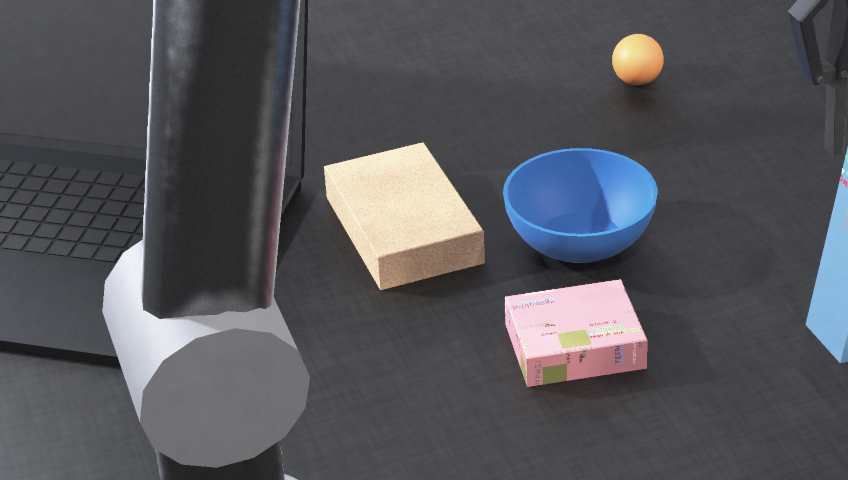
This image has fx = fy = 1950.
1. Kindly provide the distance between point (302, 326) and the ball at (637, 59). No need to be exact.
About 0.4 m.
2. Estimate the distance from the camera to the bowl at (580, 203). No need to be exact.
About 1.5 m.
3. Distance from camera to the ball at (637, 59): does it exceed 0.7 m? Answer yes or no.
Yes.
